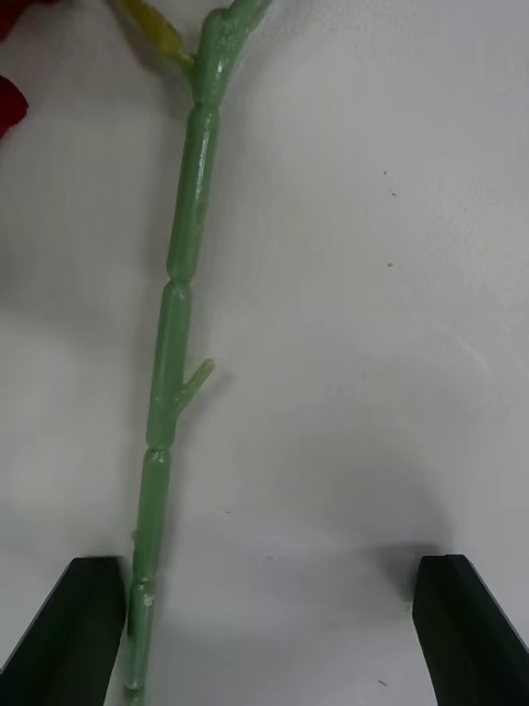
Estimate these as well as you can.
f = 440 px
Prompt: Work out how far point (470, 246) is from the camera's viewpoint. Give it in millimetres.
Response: It's about 82 millimetres away.

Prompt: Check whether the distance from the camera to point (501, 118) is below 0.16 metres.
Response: Yes

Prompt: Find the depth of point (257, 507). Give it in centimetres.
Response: 9.6 centimetres.

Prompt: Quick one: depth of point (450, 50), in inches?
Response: The camera is 2.9 inches from point (450, 50).

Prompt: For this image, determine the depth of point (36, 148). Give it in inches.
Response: That's 3.1 inches.

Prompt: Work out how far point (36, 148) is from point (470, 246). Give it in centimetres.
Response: 8.3 centimetres or so.

